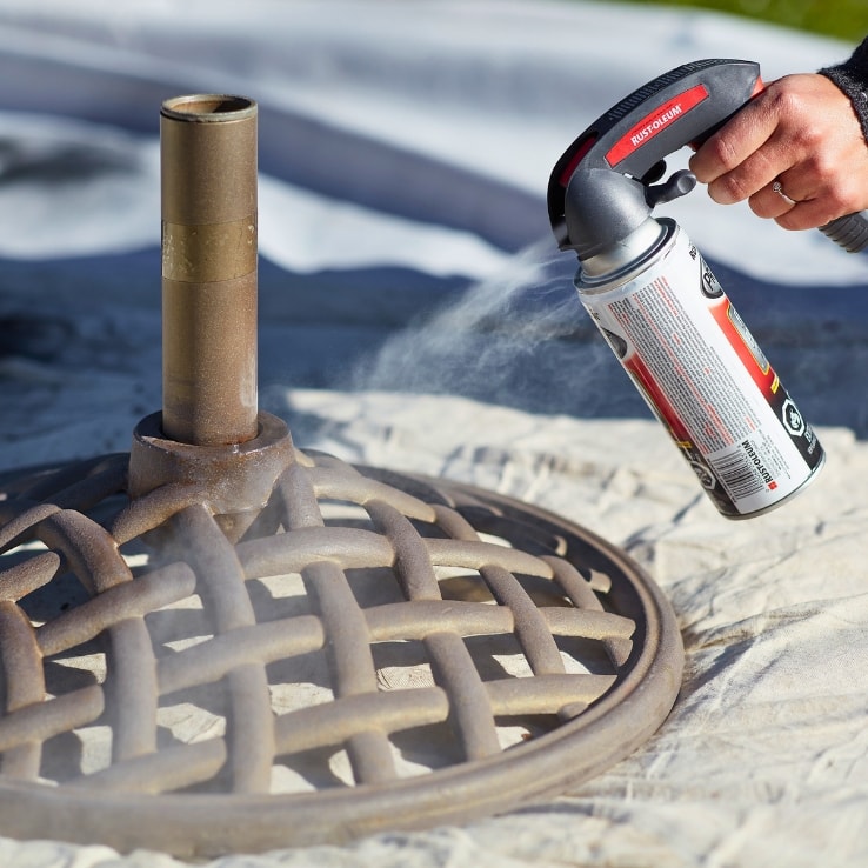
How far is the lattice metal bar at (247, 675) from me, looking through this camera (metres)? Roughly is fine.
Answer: 0.93 m
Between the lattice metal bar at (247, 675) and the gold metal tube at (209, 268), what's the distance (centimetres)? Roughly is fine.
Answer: 22 cm
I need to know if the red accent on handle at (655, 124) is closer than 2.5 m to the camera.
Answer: yes
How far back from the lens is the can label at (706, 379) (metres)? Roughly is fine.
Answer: 1.02 m
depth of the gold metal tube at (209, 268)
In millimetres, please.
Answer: 999 mm
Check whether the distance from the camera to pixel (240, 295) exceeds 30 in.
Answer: yes
